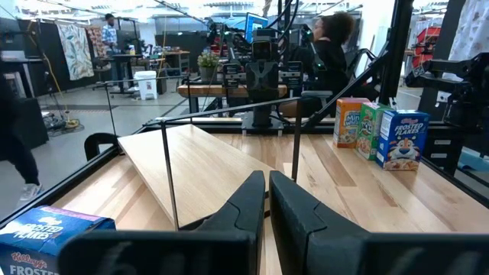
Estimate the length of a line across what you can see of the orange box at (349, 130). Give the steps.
Physical size ≈ 13.1 cm
Edges: (348, 148), (353, 98)
Size in the image = √((353 - 348)² + (148 - 98)²) = 50 px
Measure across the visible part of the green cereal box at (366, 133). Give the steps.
Physical size ≈ 12.7 cm
Edges: (360, 153), (377, 103)
Size in the image = √((377 - 360)² + (153 - 103)²) = 53 px
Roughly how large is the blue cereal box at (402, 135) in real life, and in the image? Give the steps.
Physical size ≈ 12.8 cm
Edges: (398, 170), (406, 111)
Size in the image = √((406 - 398)² + (170 - 111)²) = 60 px
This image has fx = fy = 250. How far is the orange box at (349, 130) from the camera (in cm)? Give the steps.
Distance from the camera = focal length × physical size / size in the image = 250 × 13.1 / 50 = 65.5 cm
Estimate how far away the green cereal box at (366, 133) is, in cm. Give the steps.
Distance from the camera = focal length × physical size / size in the image = 250 × 12.7 / 53 = 59.9 cm
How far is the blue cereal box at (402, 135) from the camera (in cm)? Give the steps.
Distance from the camera = focal length × physical size / size in the image = 250 × 12.8 / 60 = 53.3 cm
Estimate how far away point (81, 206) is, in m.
0.416
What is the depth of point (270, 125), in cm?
77.2
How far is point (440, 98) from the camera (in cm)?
328.6
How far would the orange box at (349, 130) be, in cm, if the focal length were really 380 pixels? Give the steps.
Distance from the camera = focal length × physical size / size in the image = 380 × 13.1 / 50 = 99.6 cm
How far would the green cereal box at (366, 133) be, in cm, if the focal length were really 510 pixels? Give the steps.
Distance from the camera = focal length × physical size / size in the image = 510 × 12.7 / 53 = 122.2 cm
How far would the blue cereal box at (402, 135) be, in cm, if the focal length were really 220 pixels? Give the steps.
Distance from the camera = focal length × physical size / size in the image = 220 × 12.8 / 60 = 46.9 cm
